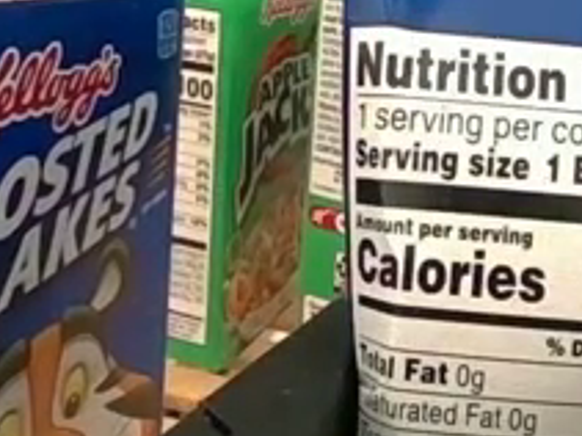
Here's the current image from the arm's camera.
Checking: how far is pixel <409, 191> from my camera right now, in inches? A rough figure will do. 3 in
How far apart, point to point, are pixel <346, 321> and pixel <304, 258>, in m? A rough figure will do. 0.20 m
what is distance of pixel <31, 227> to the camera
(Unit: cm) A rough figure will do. 12 cm
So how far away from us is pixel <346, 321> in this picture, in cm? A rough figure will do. 10 cm
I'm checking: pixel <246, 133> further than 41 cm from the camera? no
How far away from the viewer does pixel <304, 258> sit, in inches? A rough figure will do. 12 in
